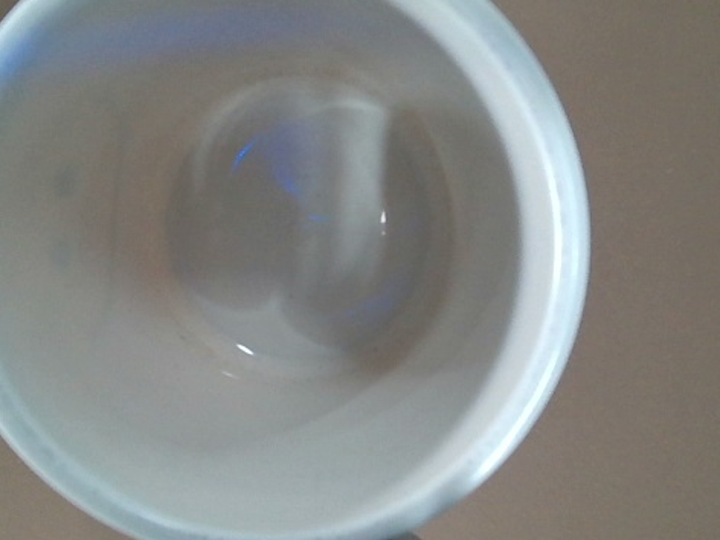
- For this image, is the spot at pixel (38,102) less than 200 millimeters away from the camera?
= Yes
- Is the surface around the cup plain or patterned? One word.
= Plain
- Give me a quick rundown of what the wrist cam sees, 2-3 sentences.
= The view looks down into a pale, round cup or mug that fills most of the frame. Its inside is smooth with some bluish and white reflections near the bottom. The background around it is a plain brown surface.
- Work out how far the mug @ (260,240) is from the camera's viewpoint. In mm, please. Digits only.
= 171
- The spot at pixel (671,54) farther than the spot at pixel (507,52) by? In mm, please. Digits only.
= 136
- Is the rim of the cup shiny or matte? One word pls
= Shiny
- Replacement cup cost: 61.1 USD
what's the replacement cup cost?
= 61.1 USD
